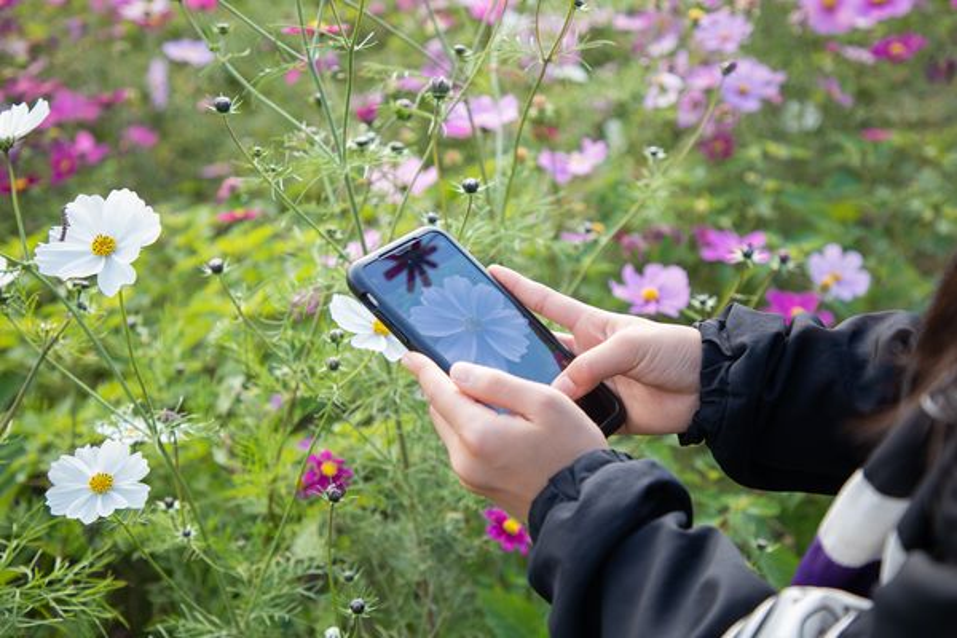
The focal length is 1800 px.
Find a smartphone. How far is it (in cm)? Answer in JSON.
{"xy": [463, 316], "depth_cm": 78.9}
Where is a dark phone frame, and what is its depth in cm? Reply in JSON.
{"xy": [433, 354], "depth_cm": 76.6}
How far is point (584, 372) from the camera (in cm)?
77.1
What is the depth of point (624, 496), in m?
0.677
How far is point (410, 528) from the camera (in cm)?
95.7
